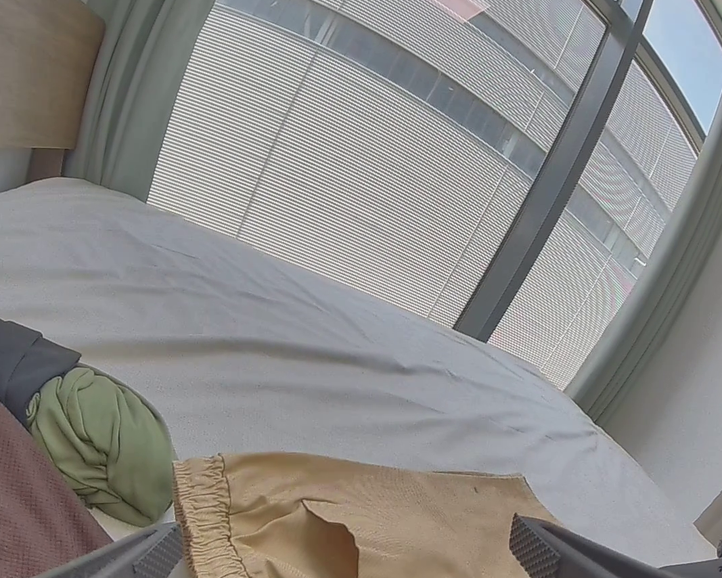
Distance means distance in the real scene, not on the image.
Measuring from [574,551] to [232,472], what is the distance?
19.7 cm

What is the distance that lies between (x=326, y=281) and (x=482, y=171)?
0.783 metres

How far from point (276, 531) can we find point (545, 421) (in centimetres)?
83.4

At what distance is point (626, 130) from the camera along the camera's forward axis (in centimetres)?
136.2

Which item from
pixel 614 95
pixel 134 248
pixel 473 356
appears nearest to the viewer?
pixel 134 248

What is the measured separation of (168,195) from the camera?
105.5cm

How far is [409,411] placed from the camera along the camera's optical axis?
508mm

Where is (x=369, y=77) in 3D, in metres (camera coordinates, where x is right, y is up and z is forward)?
(0.036, 0.725, 1.134)

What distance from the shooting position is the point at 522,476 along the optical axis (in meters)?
0.456

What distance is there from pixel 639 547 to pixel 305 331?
72.1cm

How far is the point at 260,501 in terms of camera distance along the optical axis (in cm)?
18.8

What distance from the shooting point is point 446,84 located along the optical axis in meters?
1.208

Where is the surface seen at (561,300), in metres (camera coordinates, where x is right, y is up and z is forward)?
(0.944, -0.030, 1.537)

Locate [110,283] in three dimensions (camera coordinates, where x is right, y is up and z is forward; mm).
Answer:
(-358, 20, 437)

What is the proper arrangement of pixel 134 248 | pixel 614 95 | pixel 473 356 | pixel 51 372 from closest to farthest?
pixel 51 372 < pixel 134 248 < pixel 473 356 < pixel 614 95

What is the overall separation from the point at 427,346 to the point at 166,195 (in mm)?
942

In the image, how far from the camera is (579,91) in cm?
134.7

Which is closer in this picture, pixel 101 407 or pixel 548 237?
pixel 101 407

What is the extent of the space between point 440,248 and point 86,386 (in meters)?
1.333

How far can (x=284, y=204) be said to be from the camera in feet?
3.903

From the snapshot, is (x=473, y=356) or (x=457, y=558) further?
(x=473, y=356)

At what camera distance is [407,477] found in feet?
0.997

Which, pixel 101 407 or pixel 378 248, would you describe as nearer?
pixel 101 407
